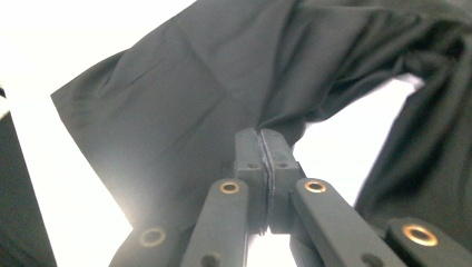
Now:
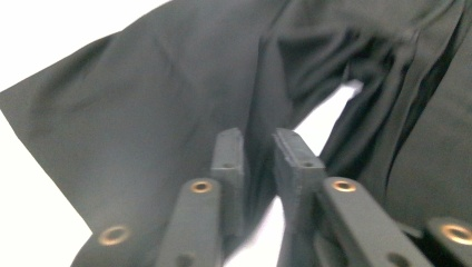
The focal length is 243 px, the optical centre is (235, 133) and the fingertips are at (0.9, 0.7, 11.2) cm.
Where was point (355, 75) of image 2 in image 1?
[411, 66]
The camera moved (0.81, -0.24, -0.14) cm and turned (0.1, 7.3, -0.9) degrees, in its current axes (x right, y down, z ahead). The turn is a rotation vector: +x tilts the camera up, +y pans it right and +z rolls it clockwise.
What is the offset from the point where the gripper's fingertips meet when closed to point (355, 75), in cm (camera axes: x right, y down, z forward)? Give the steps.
Same point in image 1: (411, 66)
Lens distortion: small
With the camera's turn undone = (411, 66) rotated by (-0.1, -7.3, 0.9) degrees = (368, 74)
Parallax in x = 368 - 355 = 13 px
Pixels from centre = 368 - 235 = 133 px
Depth = (focal length * move right - pixels from centre * move ahead) / parallax = (243 * 0.81 - 133 * (-0.14)) / 13 = (196.83 - (-18.62)) / 13 = 215.45 / 13 = 16.6 cm
Right of the camera = (x - centre x) * depth / focal length = (355 - 235) * 16.6 / 243 = 8.2 cm
Down from the camera = (y - centre y) * depth / focal length = (75 - 133) * 16.6 / 243 = -4.0 cm
From the fingertips = (right, down, depth) - fingertips = (8.2, -4.0, 16.6) - (0.9, 0.7, 11.2) = (7.3, -4.7, 5.4) cm
Between the fingers? no
